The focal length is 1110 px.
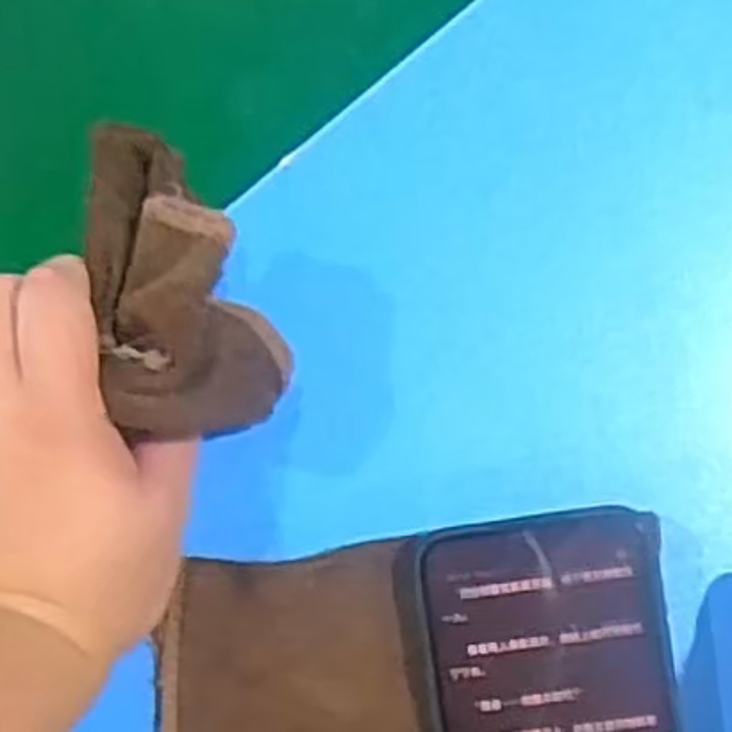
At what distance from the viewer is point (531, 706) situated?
13.93 inches

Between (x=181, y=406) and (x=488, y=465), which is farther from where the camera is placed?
(x=488, y=465)

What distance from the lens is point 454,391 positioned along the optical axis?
38.3 centimetres

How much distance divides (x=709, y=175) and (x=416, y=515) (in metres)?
0.15

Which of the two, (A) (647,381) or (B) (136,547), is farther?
(A) (647,381)

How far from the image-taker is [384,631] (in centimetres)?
36.4

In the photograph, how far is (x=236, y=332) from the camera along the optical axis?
348 millimetres

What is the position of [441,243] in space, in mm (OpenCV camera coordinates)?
(25, -41, 385)

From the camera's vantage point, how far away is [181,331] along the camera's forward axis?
1.091 ft

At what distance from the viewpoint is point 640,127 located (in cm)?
39.4

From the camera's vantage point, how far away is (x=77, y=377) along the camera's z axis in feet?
1.10

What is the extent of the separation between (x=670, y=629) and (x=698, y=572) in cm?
2.2

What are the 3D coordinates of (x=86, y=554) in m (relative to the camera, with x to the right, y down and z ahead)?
(-0.084, 0.057, 0.329)

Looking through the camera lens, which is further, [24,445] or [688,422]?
[688,422]

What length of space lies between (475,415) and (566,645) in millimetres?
82

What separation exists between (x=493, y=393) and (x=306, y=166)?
0.10 m

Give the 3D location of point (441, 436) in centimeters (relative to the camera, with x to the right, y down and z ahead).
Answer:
(2.6, 2.4, 38.2)

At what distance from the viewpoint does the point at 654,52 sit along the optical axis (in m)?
0.39

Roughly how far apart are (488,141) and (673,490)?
13.3 cm

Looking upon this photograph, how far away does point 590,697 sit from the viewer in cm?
35.5

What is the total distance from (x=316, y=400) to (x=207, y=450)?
0.134 feet
